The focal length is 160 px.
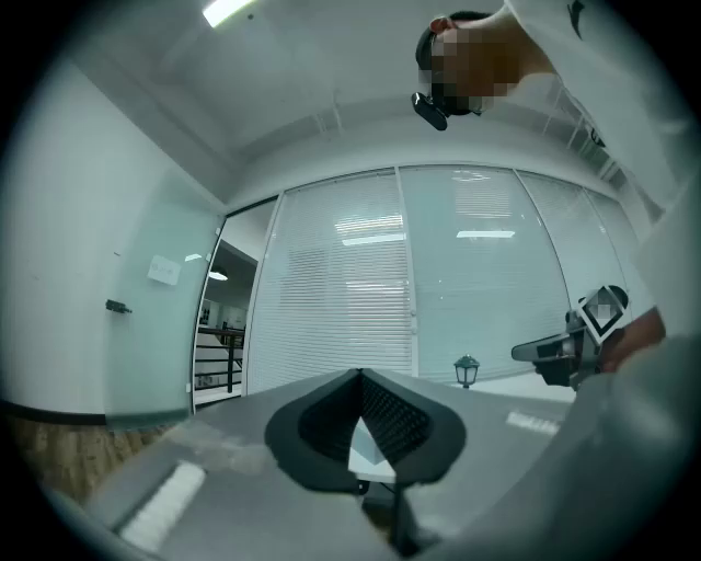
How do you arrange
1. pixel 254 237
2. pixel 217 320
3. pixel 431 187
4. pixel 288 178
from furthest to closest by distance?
pixel 217 320 > pixel 254 237 > pixel 288 178 > pixel 431 187

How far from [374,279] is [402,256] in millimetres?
222

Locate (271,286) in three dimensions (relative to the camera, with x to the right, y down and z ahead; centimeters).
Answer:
(-59.8, 2.5, 112.7)

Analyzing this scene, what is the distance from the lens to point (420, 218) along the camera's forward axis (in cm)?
100.8

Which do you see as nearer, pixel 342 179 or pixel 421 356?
pixel 421 356

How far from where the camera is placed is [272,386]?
89.6cm

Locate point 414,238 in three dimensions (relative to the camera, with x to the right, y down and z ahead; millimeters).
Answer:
(380, -280, 976)

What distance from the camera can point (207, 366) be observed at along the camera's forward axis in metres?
1.51

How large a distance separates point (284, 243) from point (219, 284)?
395.2 centimetres

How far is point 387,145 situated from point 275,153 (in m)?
1.52

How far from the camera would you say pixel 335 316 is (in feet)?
3.12

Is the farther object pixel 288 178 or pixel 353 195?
pixel 288 178

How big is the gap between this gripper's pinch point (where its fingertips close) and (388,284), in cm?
84.7

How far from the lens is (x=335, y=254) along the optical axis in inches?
42.71

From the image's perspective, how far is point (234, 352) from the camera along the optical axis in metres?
2.09

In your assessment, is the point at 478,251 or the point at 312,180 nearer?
the point at 478,251

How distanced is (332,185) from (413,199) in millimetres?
718

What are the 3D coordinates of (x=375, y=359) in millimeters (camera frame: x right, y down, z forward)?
(114, 405, 821)

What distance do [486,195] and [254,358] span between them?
2019 millimetres

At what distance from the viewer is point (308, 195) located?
1.36 metres

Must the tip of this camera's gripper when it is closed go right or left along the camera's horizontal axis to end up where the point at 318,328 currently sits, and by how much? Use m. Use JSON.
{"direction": "left", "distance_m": 0.218}

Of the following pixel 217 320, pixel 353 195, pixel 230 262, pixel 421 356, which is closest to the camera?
pixel 421 356

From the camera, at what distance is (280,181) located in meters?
1.47

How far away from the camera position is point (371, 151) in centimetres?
129.1

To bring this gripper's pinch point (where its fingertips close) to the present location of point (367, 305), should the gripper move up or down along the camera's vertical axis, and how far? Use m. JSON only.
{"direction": "down", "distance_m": 0.072}

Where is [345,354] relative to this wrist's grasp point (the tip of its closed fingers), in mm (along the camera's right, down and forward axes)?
(-52, 340, 756)

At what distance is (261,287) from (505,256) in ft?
5.45
